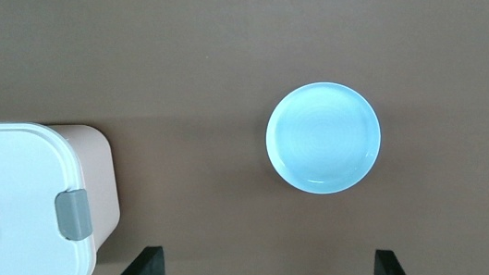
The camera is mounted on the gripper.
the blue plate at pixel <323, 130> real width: 183mm.
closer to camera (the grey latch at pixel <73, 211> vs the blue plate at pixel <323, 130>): The grey latch.
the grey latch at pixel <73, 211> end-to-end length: 64mm.
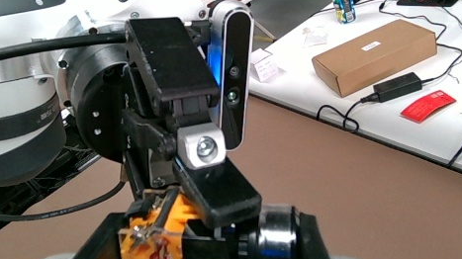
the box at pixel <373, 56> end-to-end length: 320mm.
